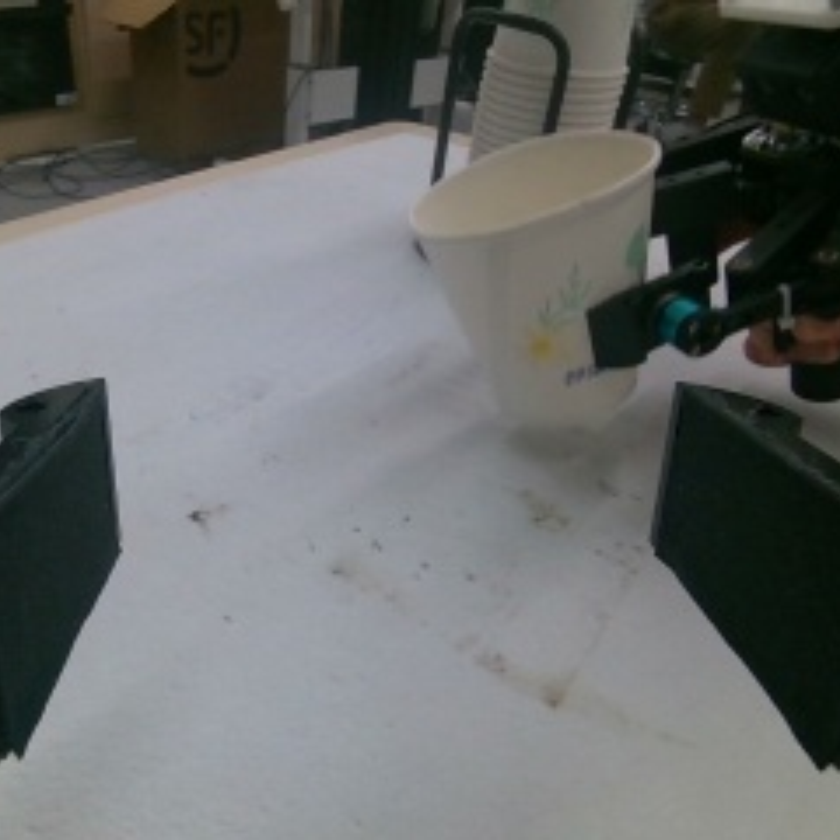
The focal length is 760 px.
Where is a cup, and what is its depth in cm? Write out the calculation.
Pixel: (537, 264)
Edge pixels: (433, 263), (635, 285)
Span in pixels = sqrt((635 - 433)**2 + (285 - 263)**2) = 203 px
Physical span ~ 6.5 cm
Distance = focal length * physical span / span in pixels = 760 * 6.5 / 203 = 24.3 cm
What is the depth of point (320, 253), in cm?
43.9
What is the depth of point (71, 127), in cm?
283.3
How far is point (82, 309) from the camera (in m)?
0.364
